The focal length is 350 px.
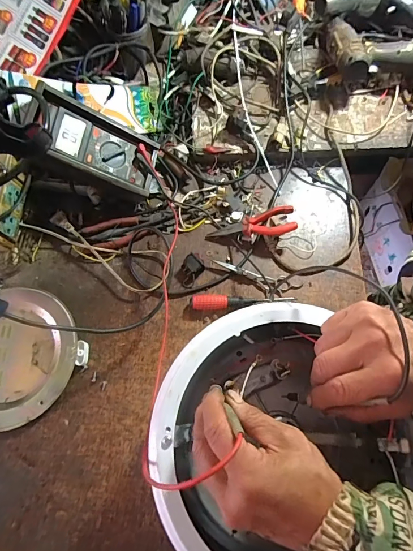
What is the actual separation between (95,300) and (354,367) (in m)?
0.403

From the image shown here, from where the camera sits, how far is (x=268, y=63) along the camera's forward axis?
2.136 ft

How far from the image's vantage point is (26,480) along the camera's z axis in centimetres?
45.9

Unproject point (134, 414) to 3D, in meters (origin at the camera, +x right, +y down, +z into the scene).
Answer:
(-0.101, 0.197, 0.487)

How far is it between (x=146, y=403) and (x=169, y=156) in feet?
1.358

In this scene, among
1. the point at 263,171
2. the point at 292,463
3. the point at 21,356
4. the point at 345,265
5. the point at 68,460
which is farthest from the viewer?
the point at 263,171

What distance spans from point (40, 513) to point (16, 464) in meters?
0.069

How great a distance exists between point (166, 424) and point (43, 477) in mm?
277

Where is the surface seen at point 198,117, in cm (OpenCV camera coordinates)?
(-1.4, -29.4, 64.2)

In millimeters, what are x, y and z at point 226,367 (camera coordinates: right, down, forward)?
(21, 100, 374)

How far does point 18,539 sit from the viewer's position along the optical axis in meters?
0.430

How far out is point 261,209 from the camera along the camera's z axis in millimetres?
605

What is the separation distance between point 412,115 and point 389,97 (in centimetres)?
5.7

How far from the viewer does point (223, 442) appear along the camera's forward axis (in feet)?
0.821

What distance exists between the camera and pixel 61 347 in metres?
0.511

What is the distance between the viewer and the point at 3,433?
471 millimetres

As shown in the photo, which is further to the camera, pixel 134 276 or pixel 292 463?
pixel 134 276

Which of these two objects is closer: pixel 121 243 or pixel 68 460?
pixel 68 460

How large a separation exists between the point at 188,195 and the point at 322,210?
0.236 m

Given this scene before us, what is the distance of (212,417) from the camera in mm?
269

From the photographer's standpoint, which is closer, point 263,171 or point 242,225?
point 242,225

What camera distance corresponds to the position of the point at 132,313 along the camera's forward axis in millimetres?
543

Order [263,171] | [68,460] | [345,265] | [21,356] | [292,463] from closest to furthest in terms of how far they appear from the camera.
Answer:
1. [292,463]
2. [68,460]
3. [21,356]
4. [345,265]
5. [263,171]
